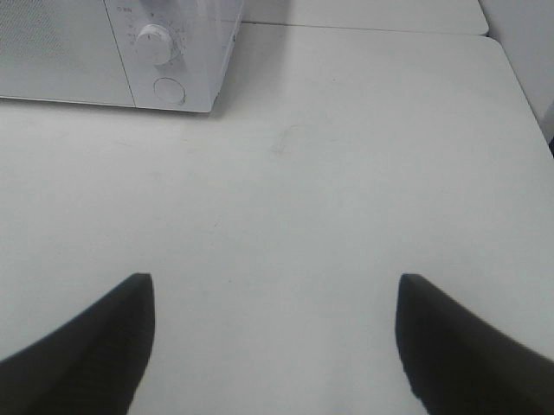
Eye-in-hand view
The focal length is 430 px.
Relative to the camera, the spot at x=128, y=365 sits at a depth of 10 cm.
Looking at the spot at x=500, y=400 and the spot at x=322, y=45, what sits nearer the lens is the spot at x=500, y=400.
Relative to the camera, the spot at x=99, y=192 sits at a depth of 45 cm.
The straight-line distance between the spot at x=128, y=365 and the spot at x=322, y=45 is 61 cm.
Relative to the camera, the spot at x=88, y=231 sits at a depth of 42 cm.
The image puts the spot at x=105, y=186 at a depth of 46 cm.
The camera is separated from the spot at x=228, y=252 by 41 cm.
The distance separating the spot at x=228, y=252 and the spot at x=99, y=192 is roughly 16 cm.
